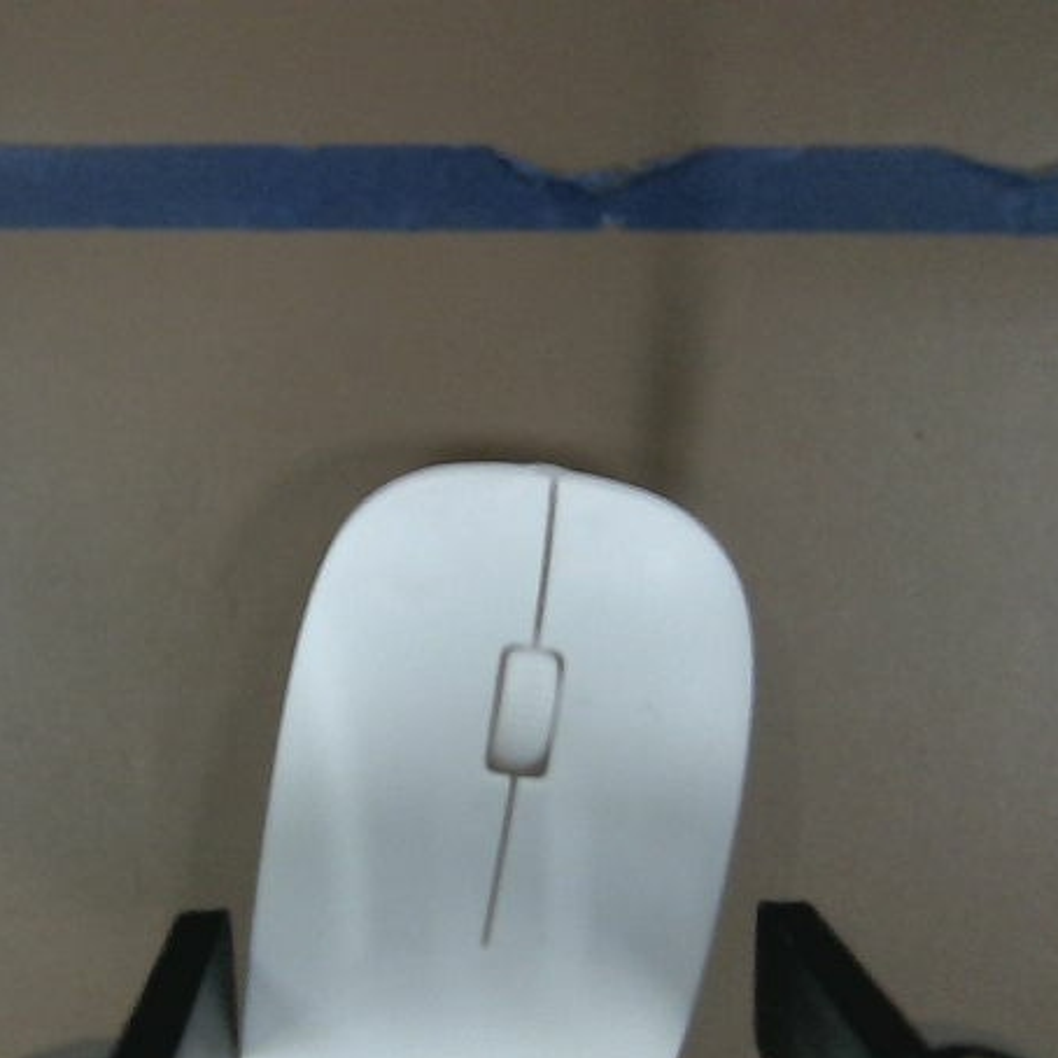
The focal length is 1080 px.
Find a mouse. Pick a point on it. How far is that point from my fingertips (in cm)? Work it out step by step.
Where the fingertips would meet: at (489, 949), depth: about 16.0 cm
Mouse: at (516, 711), depth: about 13.2 cm
Forward = object depth - fingertip depth = 13.2 - 16.0 = -2.8 cm
Right of the fingertips: about 0.1 cm
Down from the fingertips: about -3.9 cm
Total distance = sqrt(forward^2 + right^2 + down^2) = sqrt((-2.8)^2 + 0.1^2 + (-3.9)^2) = 4.8 cm
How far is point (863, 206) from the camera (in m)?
0.13
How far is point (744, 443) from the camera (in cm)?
14.2
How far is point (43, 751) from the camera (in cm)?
15.6
